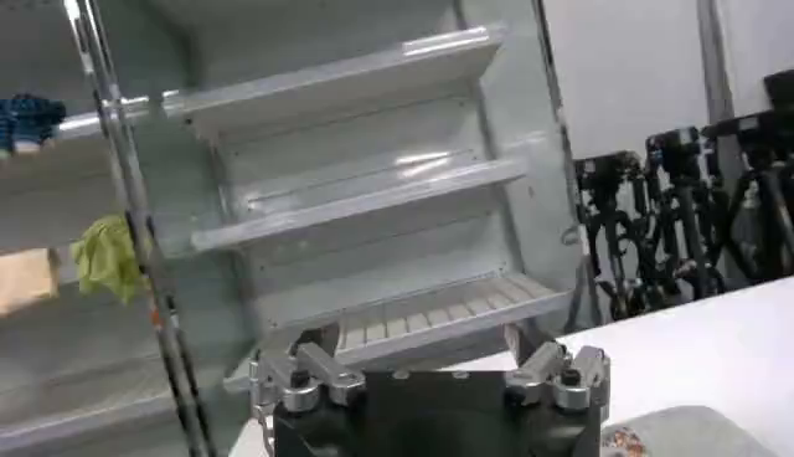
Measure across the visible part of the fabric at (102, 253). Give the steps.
Actual span ≈ 17.3 cm
Edges: (94, 224), (113, 292)
Span in pixels = √((113 − 94)² + (292 − 224)²) = 71 px
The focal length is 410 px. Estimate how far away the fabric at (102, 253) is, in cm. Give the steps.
Depth = focal length × actual span / span in pixels = 410 × 17.3 / 71 = 99.9 cm
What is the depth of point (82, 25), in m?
0.84
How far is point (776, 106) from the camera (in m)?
1.74
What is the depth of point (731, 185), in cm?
142.9
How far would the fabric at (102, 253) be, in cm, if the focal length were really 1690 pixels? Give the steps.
Depth = focal length × actual span / span in pixels = 1690 × 17.3 / 71 = 411.8 cm
